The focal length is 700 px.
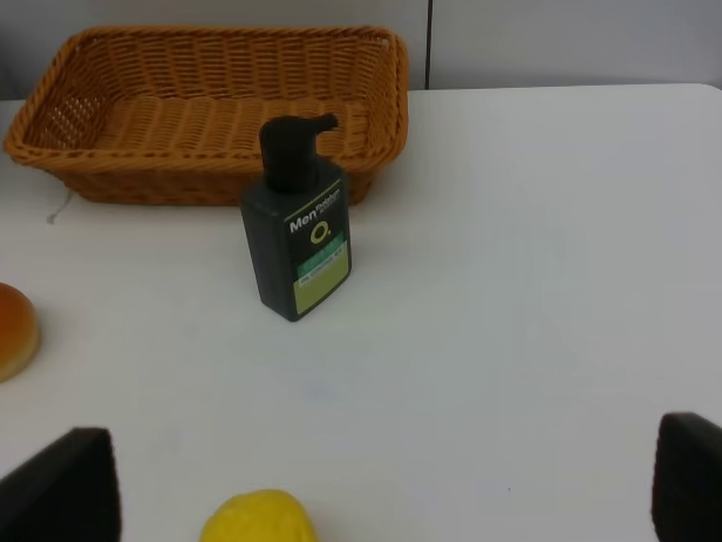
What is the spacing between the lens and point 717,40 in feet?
2.103

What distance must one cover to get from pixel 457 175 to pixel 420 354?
18.3 centimetres

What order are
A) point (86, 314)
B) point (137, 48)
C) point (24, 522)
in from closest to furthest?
point (24, 522) → point (86, 314) → point (137, 48)

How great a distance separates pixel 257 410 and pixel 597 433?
0.210 meters

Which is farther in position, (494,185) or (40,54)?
(40,54)

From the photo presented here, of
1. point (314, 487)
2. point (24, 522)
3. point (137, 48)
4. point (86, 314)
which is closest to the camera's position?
point (24, 522)

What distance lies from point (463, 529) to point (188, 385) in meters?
0.198

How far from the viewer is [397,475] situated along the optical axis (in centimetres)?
41.6

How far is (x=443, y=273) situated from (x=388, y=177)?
0.115 meters

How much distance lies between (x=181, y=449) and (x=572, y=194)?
0.351 metres

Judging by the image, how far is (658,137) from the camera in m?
0.604

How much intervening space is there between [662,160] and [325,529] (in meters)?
0.402

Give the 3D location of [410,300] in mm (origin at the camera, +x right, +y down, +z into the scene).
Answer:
(36, 21, 503)

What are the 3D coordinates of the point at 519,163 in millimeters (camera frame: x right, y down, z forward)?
(133, -90, 592)

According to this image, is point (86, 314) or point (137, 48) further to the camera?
point (137, 48)

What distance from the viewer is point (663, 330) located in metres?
0.474

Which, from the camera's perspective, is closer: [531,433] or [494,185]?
[531,433]

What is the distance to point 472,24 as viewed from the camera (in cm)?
64.7

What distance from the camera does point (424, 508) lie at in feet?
1.319

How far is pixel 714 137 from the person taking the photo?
1.966 ft

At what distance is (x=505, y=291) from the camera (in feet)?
1.652

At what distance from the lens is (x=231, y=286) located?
1.710 ft

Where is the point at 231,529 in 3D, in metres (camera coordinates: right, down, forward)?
(-0.061, 0.122, 0.334)
